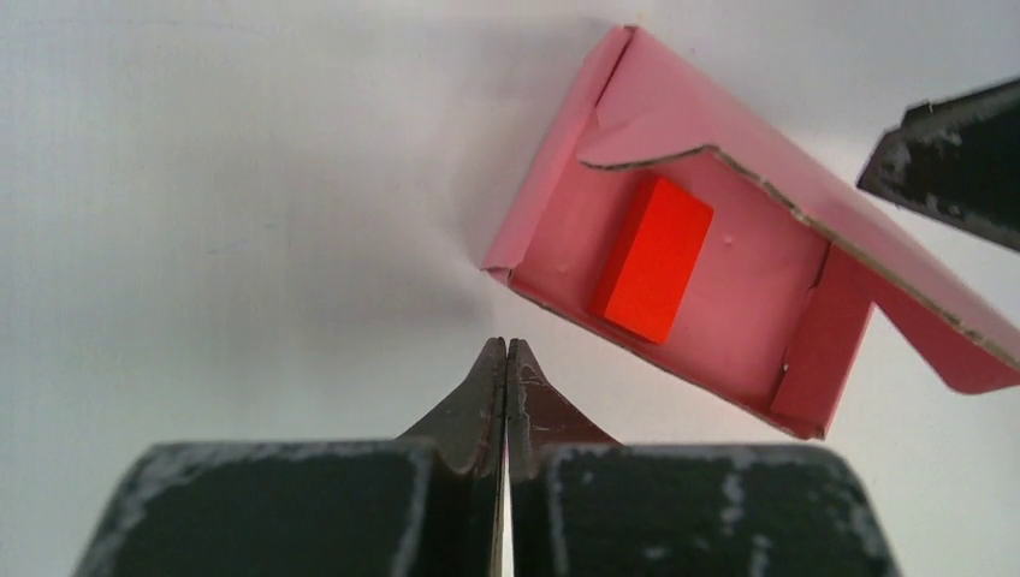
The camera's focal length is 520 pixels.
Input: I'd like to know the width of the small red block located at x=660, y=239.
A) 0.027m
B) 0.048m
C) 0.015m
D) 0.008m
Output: A) 0.027m
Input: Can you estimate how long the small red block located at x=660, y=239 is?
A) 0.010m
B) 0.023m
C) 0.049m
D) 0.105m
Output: C) 0.049m
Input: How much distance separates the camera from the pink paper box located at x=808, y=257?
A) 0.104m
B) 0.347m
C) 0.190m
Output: C) 0.190m
